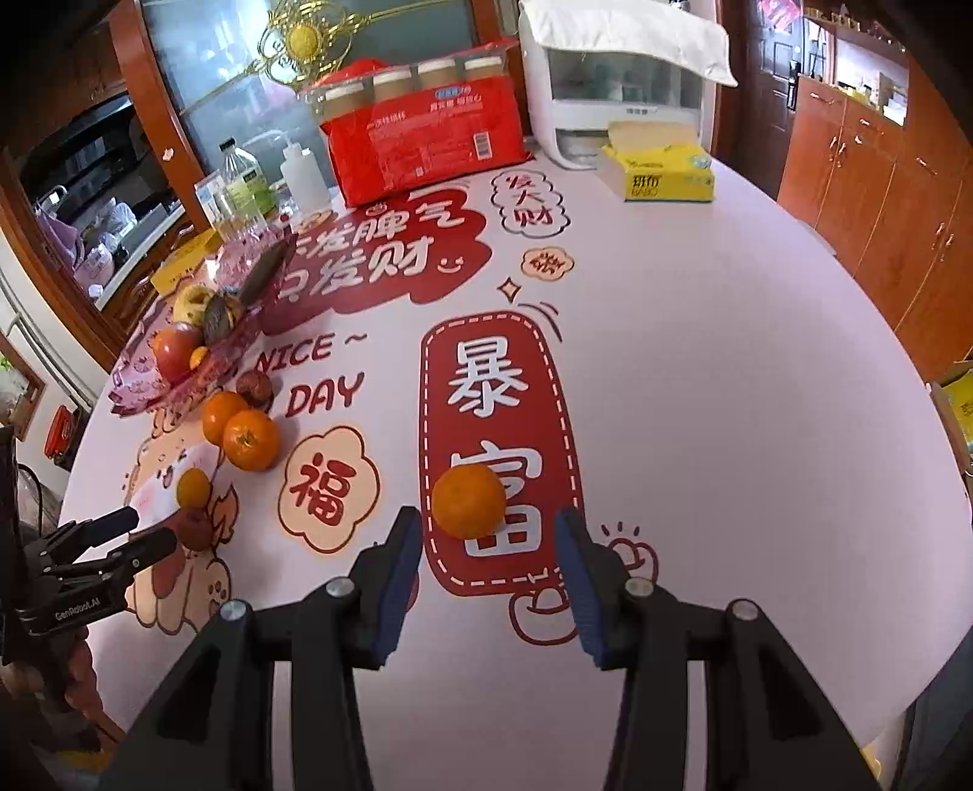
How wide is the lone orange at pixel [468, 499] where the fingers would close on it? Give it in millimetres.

38 mm

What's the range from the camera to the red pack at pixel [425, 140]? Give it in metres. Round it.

0.41 m

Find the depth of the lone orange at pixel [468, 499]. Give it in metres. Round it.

0.18 m

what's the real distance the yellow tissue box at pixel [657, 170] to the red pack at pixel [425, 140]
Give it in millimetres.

312 mm

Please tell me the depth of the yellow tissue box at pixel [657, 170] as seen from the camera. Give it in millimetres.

335 mm

